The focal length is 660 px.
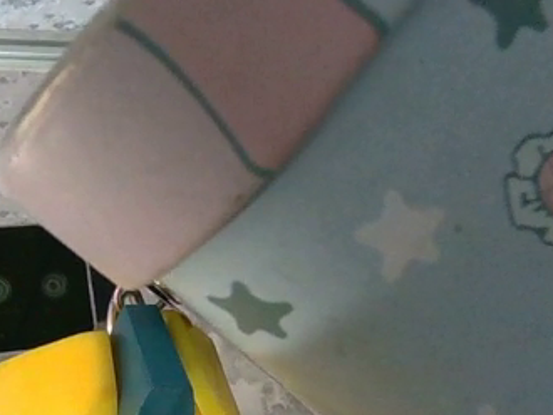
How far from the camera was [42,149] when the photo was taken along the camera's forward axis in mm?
64

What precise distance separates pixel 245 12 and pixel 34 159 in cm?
2.5

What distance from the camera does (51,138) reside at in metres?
0.063

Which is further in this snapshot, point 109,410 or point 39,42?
point 39,42

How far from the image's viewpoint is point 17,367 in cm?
12.2

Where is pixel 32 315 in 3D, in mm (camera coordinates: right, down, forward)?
(-73, 32, 186)

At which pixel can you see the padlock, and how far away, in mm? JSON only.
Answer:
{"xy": [151, 387], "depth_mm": 103}

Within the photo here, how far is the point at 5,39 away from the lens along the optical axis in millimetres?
783

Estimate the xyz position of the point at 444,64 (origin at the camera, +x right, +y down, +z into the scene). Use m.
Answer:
(0.016, -0.014, 0.068)

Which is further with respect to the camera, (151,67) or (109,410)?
(109,410)

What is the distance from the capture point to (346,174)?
2.70 inches

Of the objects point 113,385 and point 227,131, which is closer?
point 227,131

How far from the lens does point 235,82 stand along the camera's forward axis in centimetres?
6.3

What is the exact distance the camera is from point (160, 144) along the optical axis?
63 mm

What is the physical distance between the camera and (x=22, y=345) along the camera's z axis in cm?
18.1

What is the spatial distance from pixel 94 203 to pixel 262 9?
25 millimetres

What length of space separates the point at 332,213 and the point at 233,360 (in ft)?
1.417
